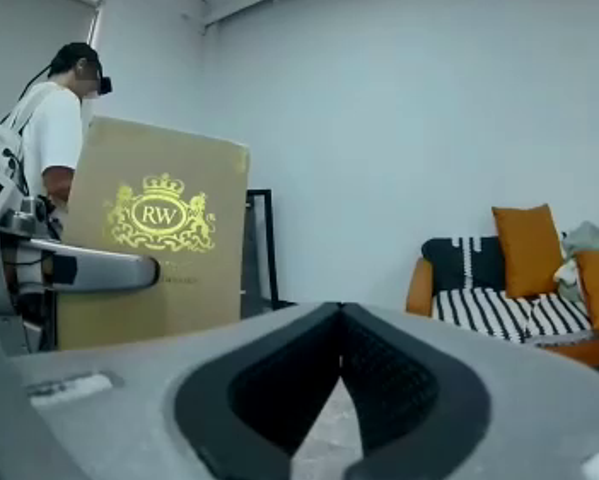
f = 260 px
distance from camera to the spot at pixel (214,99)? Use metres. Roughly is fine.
about 2.06 m
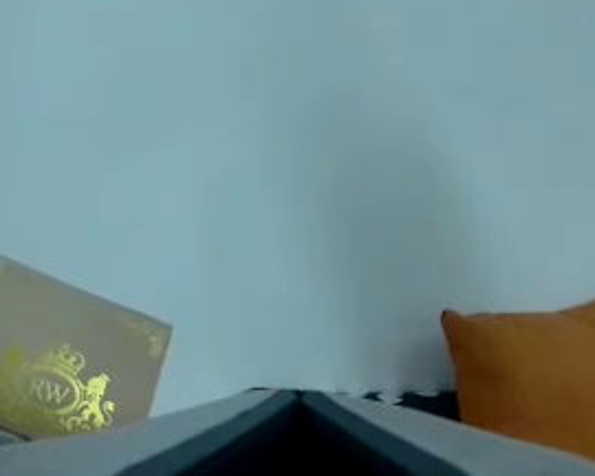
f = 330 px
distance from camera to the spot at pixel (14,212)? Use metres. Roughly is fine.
about 0.78 m
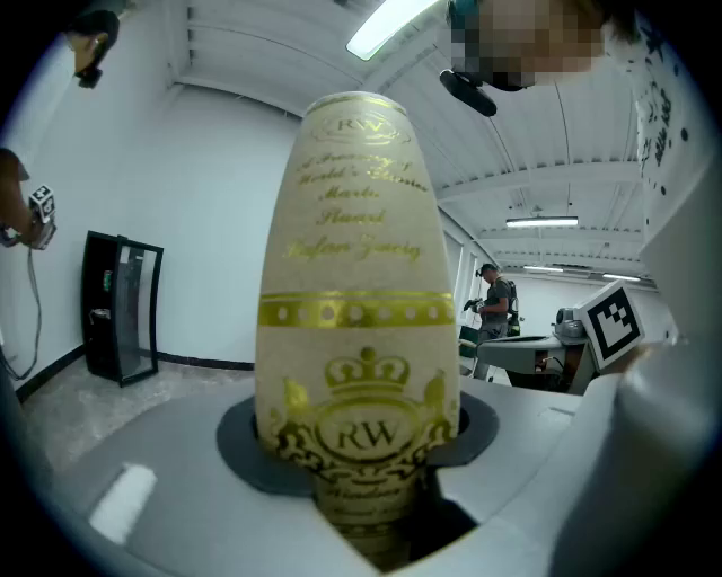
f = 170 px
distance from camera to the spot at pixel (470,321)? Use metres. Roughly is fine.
about 3.82 m
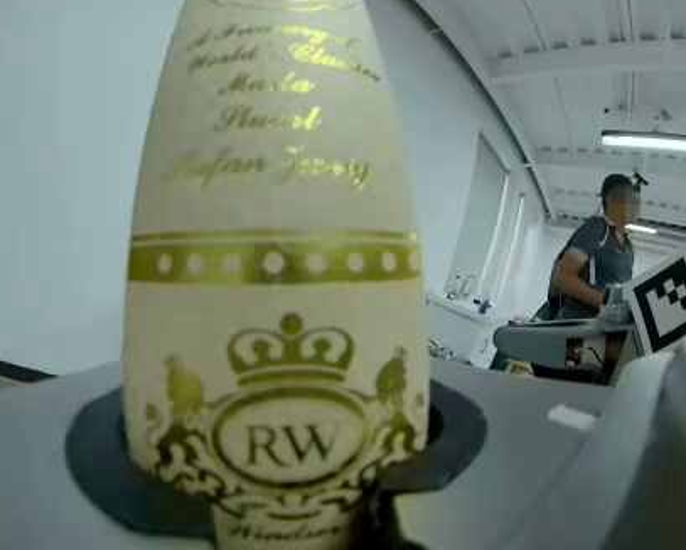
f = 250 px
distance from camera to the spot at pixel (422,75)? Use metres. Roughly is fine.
about 1.37 m
